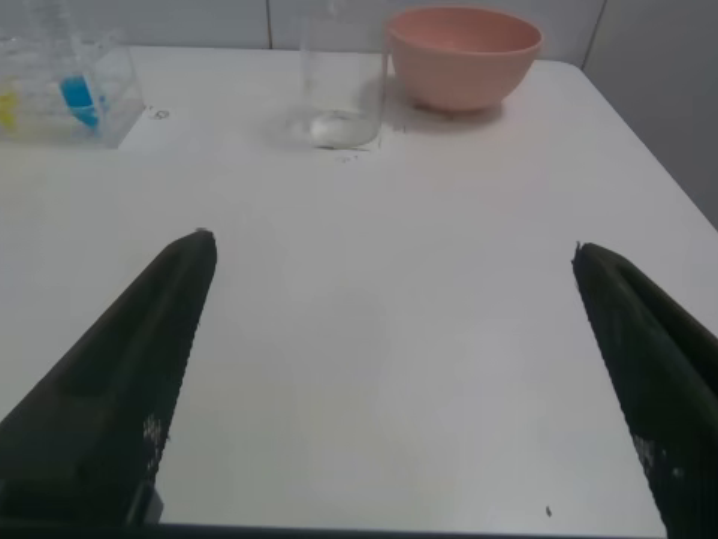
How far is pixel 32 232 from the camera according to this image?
0.336 meters

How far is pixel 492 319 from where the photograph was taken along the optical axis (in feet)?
0.959

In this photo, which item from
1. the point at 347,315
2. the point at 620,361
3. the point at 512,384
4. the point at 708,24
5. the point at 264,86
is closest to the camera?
the point at 620,361

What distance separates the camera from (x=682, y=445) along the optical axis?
0.080m

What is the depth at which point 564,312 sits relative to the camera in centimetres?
29.9

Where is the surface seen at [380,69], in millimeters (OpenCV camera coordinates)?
(18, -167, 407)

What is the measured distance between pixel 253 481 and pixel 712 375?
18.7 centimetres

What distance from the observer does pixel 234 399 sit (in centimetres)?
24.6

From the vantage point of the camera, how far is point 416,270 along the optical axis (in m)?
0.321

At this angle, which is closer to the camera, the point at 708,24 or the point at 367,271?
the point at 367,271

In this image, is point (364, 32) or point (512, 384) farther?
point (364, 32)

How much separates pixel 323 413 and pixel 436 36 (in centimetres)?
45.4

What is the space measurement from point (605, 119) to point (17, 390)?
54.6cm

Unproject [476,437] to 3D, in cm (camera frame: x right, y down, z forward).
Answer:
(5.7, 8.2, 23.4)

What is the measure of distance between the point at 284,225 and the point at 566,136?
29.4cm

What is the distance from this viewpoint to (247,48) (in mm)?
616

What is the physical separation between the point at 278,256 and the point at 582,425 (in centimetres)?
20.5

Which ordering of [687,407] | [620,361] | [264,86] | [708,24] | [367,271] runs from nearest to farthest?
[687,407]
[620,361]
[367,271]
[264,86]
[708,24]

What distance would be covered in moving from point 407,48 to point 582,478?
367 millimetres

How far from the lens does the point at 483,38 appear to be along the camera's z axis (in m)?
0.522

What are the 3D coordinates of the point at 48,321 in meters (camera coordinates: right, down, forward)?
(-0.181, 0.030, 0.278)

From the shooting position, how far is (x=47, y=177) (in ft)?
1.271

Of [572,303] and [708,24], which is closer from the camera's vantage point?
[572,303]
